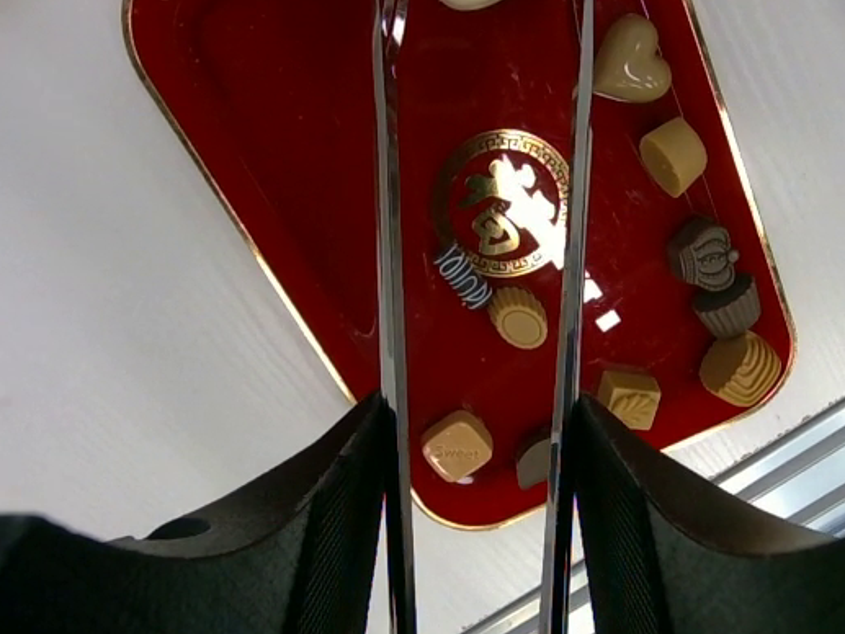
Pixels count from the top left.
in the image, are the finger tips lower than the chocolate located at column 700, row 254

yes

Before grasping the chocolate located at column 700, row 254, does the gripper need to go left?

no

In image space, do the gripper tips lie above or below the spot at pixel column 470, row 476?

above

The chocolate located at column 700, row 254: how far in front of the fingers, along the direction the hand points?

9.5 cm

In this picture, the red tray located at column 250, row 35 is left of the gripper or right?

left

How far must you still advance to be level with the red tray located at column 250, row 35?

13.4 cm

